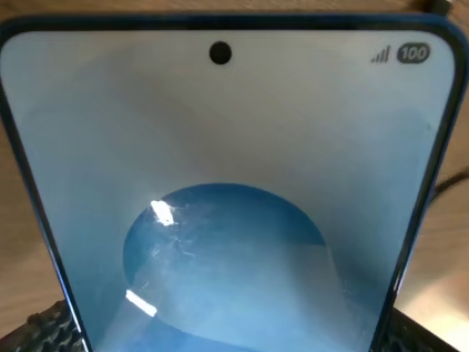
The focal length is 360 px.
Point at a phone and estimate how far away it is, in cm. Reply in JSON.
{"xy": [228, 138], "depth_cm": 6.2}
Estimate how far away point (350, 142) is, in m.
0.062
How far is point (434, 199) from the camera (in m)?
0.268
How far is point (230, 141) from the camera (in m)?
0.063
